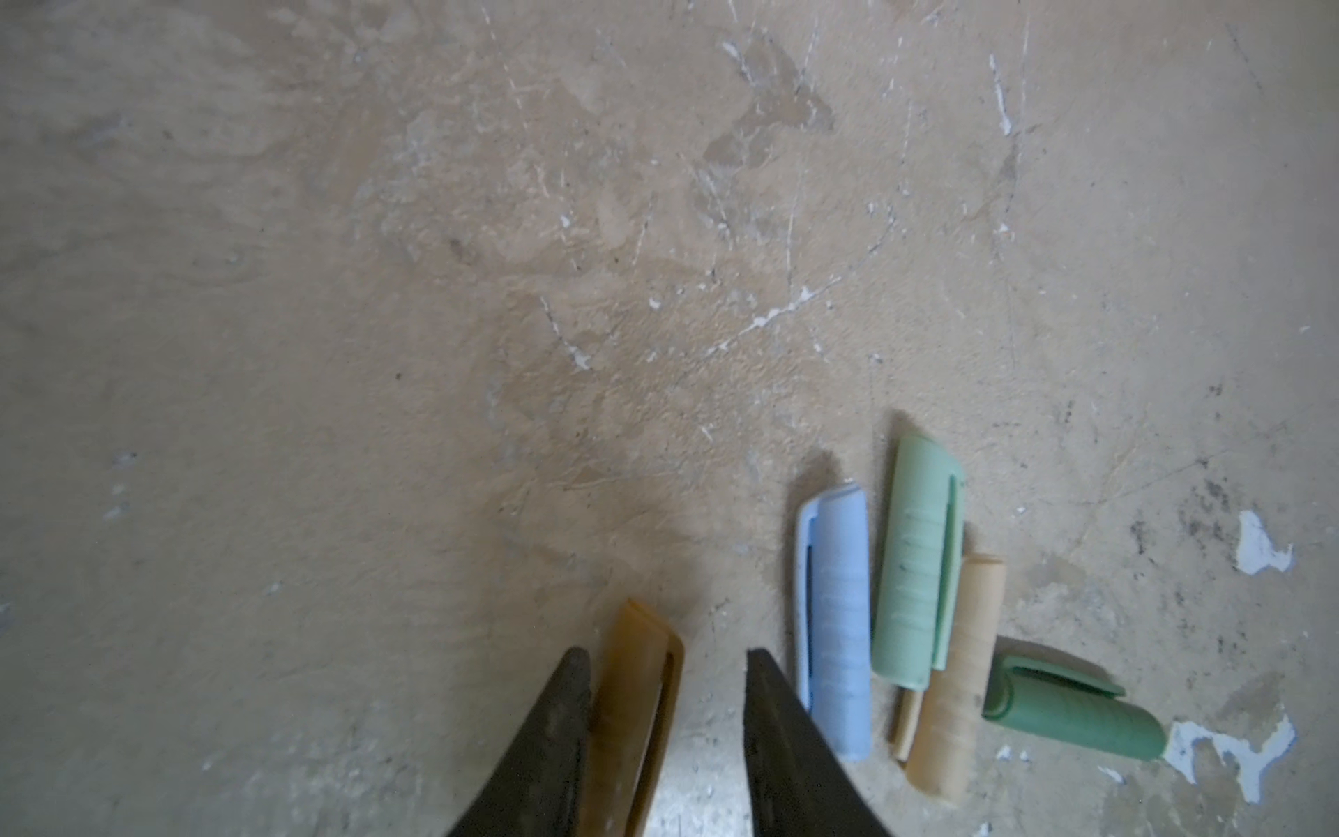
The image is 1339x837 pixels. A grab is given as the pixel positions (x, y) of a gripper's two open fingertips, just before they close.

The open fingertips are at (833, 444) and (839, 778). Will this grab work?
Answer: Yes

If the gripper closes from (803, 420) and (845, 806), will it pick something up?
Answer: Yes

